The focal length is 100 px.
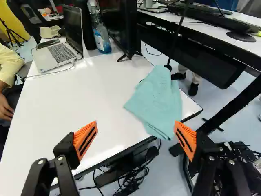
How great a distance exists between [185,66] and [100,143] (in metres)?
0.516

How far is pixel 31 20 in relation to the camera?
1.038 m

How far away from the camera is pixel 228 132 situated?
1.060 m

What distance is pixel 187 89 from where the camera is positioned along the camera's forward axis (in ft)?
4.858

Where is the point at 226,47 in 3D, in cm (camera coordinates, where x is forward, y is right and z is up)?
(28.6, 27.5, 16.1)

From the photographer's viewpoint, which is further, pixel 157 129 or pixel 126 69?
pixel 126 69

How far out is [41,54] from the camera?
580 mm

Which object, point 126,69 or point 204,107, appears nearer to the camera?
point 126,69

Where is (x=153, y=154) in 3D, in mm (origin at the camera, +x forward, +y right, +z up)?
(906, 175, -491)

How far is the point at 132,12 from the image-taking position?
353 millimetres

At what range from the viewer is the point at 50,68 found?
48.2 centimetres

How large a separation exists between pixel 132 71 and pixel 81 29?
33.3 cm

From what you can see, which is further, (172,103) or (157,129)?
(172,103)

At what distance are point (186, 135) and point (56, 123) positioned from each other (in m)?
0.352

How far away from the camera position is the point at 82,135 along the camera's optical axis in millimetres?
135

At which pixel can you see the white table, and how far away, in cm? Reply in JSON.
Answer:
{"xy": [73, 102], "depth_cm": 35.2}

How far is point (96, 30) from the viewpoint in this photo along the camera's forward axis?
1.678ft

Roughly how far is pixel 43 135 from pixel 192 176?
98.9cm
